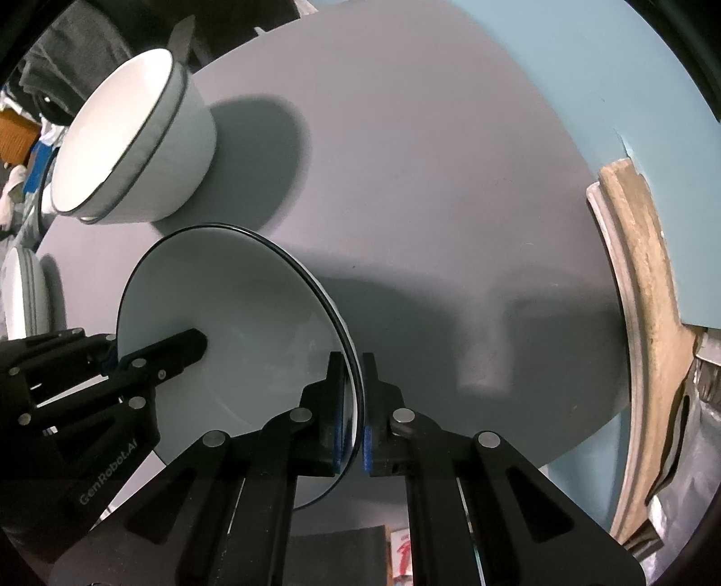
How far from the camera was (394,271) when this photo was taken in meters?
0.143

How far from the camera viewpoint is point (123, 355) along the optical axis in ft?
0.330

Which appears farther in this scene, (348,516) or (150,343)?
(348,516)

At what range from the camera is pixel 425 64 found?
13.9cm

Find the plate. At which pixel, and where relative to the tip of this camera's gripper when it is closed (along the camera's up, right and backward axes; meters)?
(235, 325), offset (0.019, -0.062, -0.010)

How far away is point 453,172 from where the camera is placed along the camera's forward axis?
0.455 feet

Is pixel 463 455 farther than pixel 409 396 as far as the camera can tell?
No

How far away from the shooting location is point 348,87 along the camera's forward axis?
0.482ft

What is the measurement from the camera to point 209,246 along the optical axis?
109 millimetres

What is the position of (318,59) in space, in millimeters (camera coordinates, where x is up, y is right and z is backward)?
(171, -22, -150)

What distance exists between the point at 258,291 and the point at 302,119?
112mm

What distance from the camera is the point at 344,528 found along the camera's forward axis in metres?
0.144

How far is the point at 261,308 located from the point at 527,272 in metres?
0.146

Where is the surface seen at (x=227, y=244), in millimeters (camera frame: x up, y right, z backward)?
(20, -51, -109)

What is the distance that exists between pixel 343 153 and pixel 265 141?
0.053 meters

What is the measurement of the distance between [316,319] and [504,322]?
0.101 meters

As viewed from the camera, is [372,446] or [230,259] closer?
[372,446]

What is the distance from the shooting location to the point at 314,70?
5.91 inches

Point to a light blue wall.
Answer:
[563, 67]
